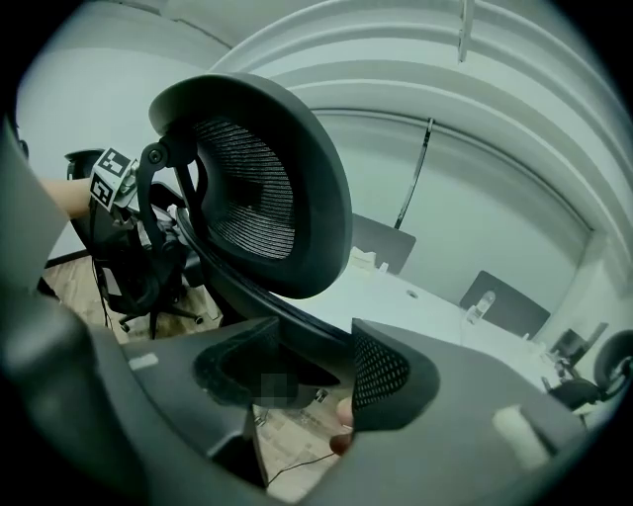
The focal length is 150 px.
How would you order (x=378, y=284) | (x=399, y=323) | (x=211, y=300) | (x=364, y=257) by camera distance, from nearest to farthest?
(x=399, y=323) → (x=378, y=284) → (x=364, y=257) → (x=211, y=300)

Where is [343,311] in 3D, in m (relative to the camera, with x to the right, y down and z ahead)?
(0.088, 0.209, 0.459)

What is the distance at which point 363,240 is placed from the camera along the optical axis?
2.678ft

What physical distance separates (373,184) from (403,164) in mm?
247

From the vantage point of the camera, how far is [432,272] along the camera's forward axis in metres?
0.914

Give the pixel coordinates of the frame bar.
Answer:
[268, 306]

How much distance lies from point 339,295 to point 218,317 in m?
1.062

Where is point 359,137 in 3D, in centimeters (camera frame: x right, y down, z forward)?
(31.7, -80.8, 94.2)

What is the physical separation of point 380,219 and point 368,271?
1.502ft

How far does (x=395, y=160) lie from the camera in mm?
874

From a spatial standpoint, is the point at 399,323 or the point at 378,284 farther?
the point at 378,284

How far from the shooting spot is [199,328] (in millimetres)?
870

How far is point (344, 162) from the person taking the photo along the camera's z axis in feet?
3.413

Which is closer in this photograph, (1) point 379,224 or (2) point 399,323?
(2) point 399,323

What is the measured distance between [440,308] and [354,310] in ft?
1.686

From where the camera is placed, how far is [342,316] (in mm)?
438

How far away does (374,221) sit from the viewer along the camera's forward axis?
0.764 m

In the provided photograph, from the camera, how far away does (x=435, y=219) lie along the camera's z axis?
2.750 feet
